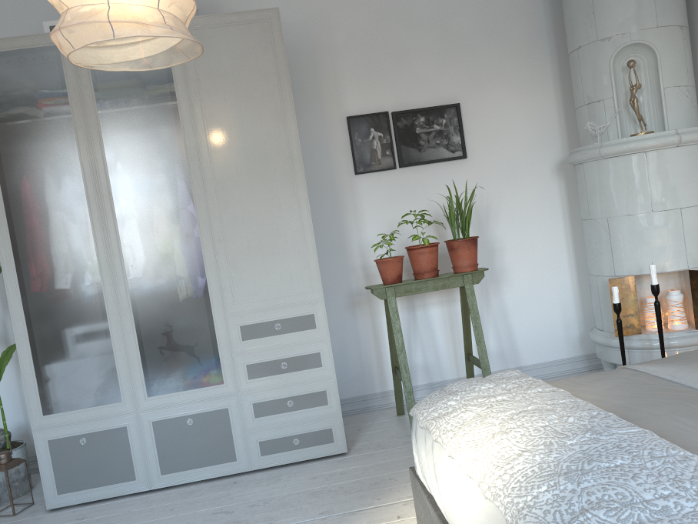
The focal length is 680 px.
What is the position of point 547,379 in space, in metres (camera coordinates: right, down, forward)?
(1.21, 0.72, 4.15)

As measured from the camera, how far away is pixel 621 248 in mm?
3590

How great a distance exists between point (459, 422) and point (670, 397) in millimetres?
561

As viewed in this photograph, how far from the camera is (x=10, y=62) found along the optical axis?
619cm

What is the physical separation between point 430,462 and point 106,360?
14.1ft

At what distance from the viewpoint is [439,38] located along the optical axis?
160 inches

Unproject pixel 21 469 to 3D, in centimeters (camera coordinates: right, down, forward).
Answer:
(-158, 100, 329)

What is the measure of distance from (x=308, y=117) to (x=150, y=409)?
1.86 m

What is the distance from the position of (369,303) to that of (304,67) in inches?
56.6

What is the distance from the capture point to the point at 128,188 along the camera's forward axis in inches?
224

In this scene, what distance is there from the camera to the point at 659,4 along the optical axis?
3465 mm

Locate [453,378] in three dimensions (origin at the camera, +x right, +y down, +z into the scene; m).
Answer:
(0.64, 0.71, 4.16)

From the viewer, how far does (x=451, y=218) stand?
3.61 m

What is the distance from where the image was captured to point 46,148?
19.8ft

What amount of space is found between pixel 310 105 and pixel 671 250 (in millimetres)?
2132

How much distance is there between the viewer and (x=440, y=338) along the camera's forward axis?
4.15m

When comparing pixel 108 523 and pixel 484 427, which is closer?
pixel 484 427

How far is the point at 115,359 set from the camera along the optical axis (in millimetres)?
3202

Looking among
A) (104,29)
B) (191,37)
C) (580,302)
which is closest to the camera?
(104,29)

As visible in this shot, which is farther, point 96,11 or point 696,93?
point 696,93

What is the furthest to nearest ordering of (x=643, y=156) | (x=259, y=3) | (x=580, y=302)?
(x=580, y=302) > (x=259, y=3) > (x=643, y=156)

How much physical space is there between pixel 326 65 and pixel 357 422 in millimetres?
2069

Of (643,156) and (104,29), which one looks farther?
(643,156)
